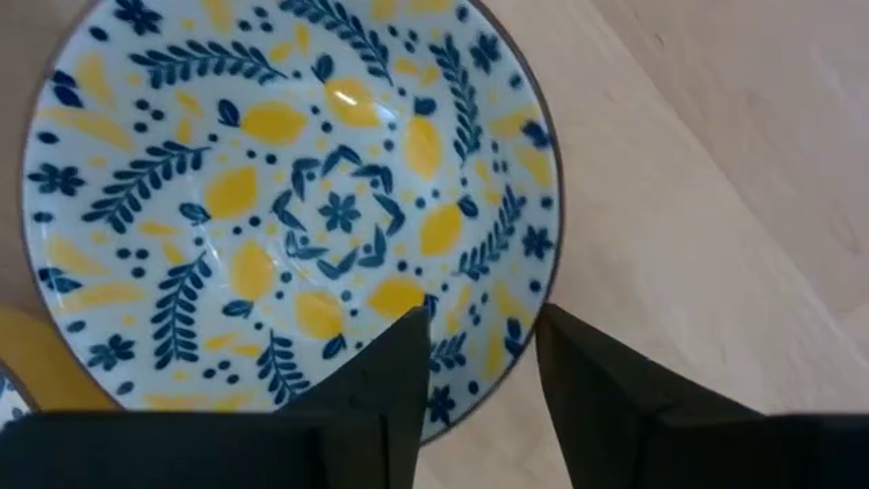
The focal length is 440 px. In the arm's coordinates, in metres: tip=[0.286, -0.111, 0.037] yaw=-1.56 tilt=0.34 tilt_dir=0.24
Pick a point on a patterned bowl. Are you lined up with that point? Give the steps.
Patterned bowl: at (291, 155)
Going straight down, the gripper lands at: (478, 319)
Gap right in the picture ≈ -0.058 m
Gap up in the picture ≈ 0.047 m
Picture right, in the arm's axes = (cos(yaw), sin(yaw)) = (cos(-1.56), sin(-1.56)) = (0.011, -1.000)
Picture up, in the arm's axes = (-sin(yaw), cos(yaw)) = (1.000, 0.011)
Move = gap right × picture right + gap up × picture up = -0.058 × (0.011, -1.000) + 0.047 × (1.000, 0.011) = (0.046, 0.059) m
Goal = tip + move = (0.286, -0.111) + (0.046, 0.059) = (0.332, -0.052) m
Distance to move = √(0.046² + 0.059²) = 0.075 m
Lined up (within 0.02 m)? 0.075 ≥ 0.02, so no
